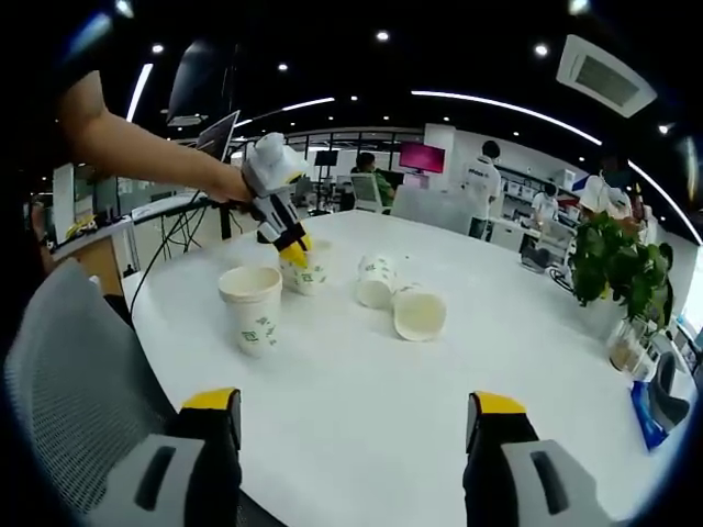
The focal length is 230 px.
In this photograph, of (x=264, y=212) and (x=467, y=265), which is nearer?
(x=264, y=212)

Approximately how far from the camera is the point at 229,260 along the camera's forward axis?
48.9 cm

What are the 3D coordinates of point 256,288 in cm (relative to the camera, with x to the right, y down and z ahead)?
(-11.4, 1.2, 26.1)

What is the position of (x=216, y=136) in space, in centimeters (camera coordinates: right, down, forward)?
(-40.5, -42.8, 51.3)

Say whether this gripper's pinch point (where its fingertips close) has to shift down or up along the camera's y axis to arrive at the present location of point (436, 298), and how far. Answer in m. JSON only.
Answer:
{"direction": "up", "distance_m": 0.029}

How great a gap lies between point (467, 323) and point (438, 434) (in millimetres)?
216

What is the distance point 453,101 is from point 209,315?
465.2cm

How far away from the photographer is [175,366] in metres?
0.202

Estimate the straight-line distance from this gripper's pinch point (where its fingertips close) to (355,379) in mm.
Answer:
121

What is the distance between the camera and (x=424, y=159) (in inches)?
103.48

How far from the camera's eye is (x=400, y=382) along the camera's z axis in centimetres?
23.5

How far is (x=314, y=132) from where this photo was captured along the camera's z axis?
4538 mm

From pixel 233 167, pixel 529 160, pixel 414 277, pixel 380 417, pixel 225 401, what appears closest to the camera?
pixel 225 401

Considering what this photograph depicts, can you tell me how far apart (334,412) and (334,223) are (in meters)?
0.768

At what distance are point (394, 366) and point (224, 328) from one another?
0.230 metres

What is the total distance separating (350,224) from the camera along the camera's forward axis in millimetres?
879

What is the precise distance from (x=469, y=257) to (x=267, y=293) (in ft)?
2.142

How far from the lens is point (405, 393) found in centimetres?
22.1

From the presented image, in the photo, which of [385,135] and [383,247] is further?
[385,135]

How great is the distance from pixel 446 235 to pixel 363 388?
0.841 metres

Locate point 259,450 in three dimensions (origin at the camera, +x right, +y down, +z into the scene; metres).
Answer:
(-0.078, 0.146, 0.145)

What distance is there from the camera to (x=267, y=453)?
0.471 ft

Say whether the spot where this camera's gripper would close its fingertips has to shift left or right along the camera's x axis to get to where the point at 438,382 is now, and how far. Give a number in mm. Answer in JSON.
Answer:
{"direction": "right", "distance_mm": 89}

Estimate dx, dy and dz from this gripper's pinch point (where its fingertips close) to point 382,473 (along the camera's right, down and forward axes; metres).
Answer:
(0.014, 0.105, 0.011)

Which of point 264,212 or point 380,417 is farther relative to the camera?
point 264,212

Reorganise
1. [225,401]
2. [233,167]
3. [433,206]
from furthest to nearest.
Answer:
[433,206] → [233,167] → [225,401]

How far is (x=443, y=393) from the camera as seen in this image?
0.220 metres
